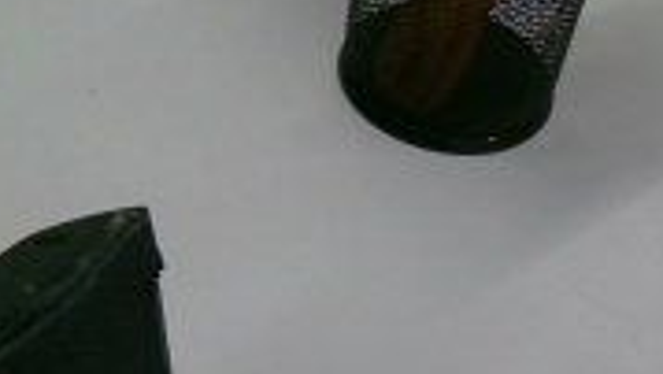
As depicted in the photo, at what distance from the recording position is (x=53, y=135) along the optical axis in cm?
27.9

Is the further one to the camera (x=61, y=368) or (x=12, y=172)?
(x=12, y=172)

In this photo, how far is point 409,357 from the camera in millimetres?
227

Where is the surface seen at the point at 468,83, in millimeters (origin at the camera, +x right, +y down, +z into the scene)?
(46, -35, 267)

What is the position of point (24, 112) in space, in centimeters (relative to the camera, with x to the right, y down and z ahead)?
(-9.5, -2.3, 28.5)

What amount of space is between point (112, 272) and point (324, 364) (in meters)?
0.145

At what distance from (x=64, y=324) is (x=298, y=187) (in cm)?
19.3

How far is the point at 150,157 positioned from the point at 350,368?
99 millimetres

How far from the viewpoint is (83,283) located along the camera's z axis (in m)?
0.081

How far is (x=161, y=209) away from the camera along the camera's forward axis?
260 mm

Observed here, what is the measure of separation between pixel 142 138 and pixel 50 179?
31 mm

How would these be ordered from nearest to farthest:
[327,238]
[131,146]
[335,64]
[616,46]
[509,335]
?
[509,335], [327,238], [131,146], [335,64], [616,46]

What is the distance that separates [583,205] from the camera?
273 millimetres

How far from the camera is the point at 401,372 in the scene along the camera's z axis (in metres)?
0.223

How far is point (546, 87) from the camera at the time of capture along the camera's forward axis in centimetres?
27.8

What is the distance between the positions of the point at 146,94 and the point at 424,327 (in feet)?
0.426

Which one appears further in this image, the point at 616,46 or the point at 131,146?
the point at 616,46

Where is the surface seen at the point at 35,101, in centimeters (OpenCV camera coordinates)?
(-9.3, -2.7, 28.9)

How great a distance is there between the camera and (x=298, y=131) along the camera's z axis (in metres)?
0.288

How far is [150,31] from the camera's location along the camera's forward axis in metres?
0.321

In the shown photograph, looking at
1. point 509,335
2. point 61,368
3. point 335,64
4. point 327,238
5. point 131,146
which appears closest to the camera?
point 61,368

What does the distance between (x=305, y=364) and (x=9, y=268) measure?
0.146 m
